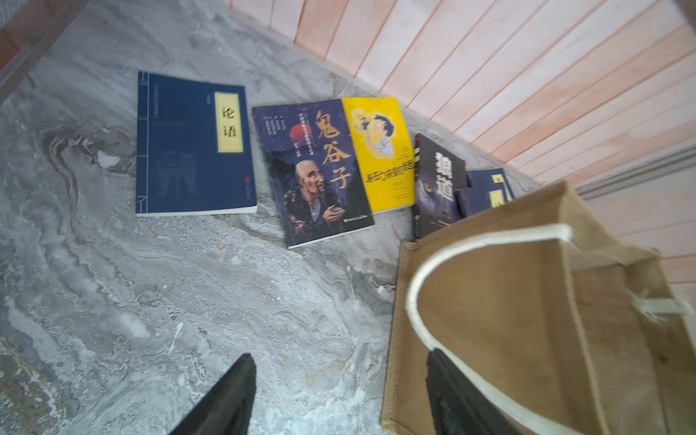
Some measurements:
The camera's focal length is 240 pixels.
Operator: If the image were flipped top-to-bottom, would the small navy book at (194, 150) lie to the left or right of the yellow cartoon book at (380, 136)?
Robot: left
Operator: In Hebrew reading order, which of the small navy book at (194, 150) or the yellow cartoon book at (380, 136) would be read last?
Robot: the small navy book
